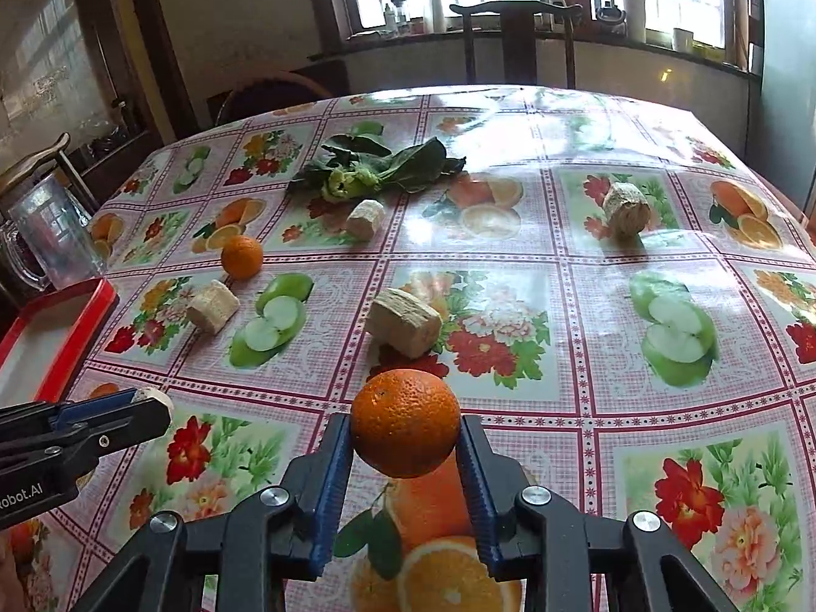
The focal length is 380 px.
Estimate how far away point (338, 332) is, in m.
0.221
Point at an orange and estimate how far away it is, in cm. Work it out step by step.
Position in the image: (407, 413)
Edges: (350, 423), (459, 423)
Size in pixels = 459 - 350 = 109 px
Actual size ≈ 3.2 cm
Depth = focal length × actual size / size in pixels = 380 × 3.2 / 109 = 11.2 cm
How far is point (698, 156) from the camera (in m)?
0.270
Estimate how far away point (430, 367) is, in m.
0.193
